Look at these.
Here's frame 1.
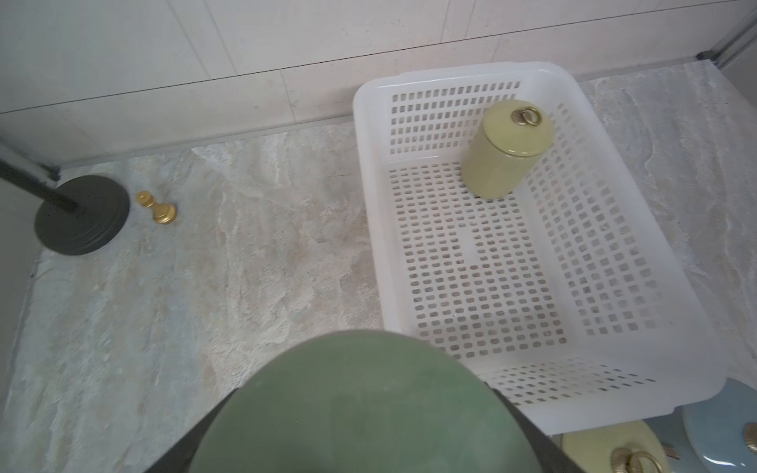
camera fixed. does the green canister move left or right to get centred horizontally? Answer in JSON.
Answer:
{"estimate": "left"}
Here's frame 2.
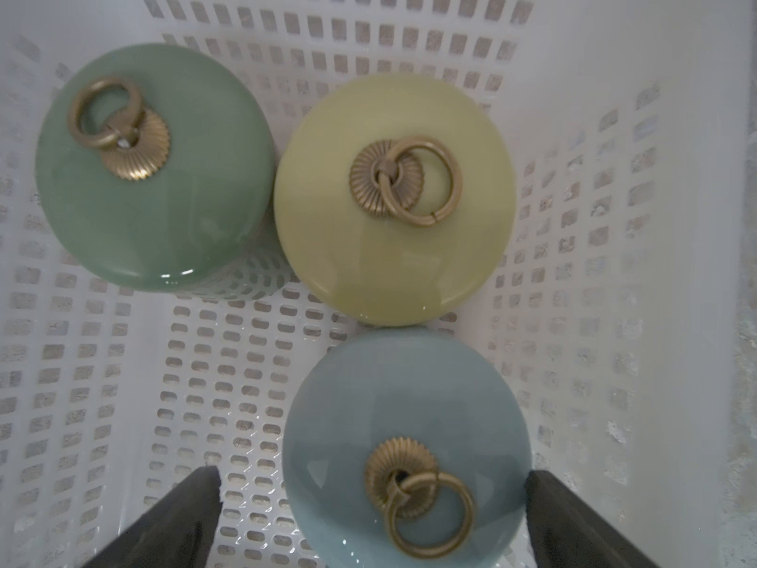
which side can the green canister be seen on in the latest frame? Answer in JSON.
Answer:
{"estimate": "left"}
